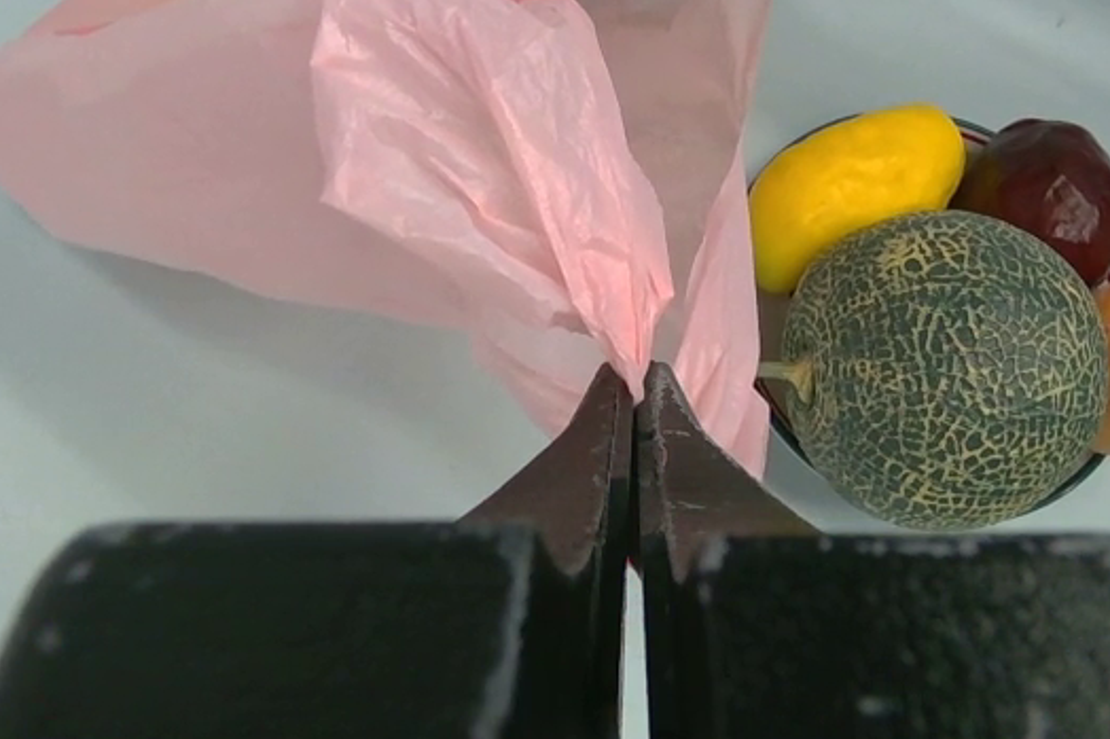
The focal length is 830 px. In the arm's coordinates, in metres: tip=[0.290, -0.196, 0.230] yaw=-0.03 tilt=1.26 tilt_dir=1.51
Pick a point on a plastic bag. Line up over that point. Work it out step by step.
Plastic bag: pixel (490, 132)
Where the gripper would land: (634, 384)
Error right in the picture ~ -0.027 m
Error up in the picture ~ 0.042 m
Picture right, in the arm's axes = (cos(yaw), sin(yaw)) = (cos(-0.03), sin(-0.03)) = (1.000, -0.030)
Picture up, in the arm's axes = (-sin(yaw), cos(yaw)) = (0.030, 1.000)
Move = error right * picture right + error up * picture up = -0.027 * (1.000, -0.030) + 0.042 * (0.030, 1.000) = (-0.026, 0.043) m
New position = tip + move = (0.290, -0.196) + (-0.026, 0.043) = (0.264, -0.153) m
Distance to move = sqrt((-0.026)**2 + 0.043**2) = 0.050 m
Already lined up (within 0.02 m)? 0.050 >= 0.02, so no
